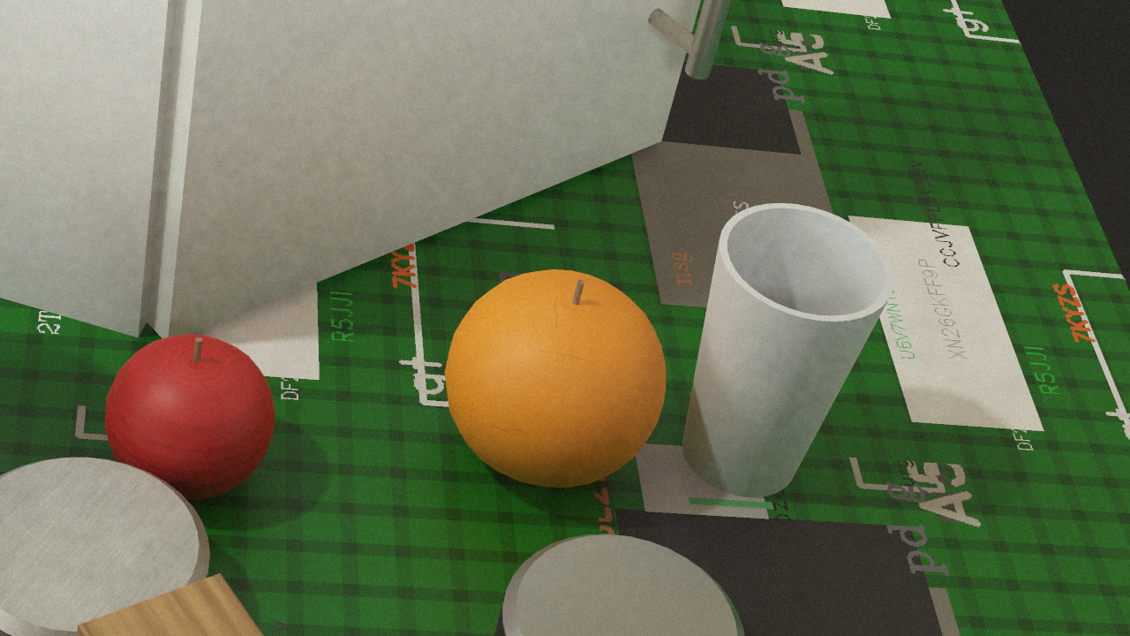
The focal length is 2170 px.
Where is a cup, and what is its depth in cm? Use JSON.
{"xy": [776, 348], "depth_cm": 78.3}
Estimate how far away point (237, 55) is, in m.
0.77
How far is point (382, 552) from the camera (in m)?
0.79
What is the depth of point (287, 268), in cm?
86.4
